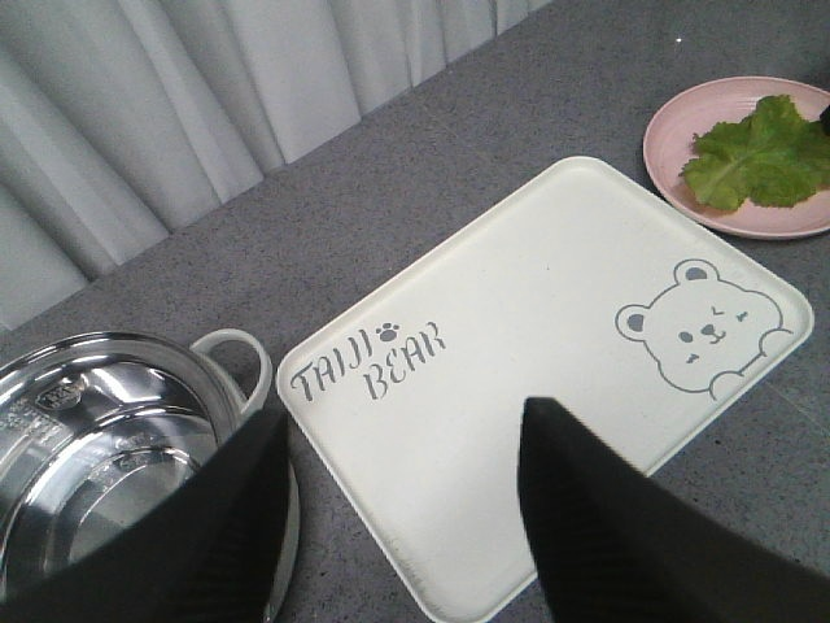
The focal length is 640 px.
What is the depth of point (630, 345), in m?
0.526
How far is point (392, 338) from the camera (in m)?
0.570
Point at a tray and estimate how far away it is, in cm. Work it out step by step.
Pixel: (577, 295)
Edge pixels: (358, 513), (689, 220)
Size in the image = √((689 - 358)² + (513 - 220)²) = 442 px
Physical size ≈ 38.1 cm
Distance = focal length × physical size / size in the image = 640 × 38.1 / 442 = 55.2 cm
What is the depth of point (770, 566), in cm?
6.8
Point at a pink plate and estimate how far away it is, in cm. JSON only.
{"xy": [693, 110], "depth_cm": 64.1}
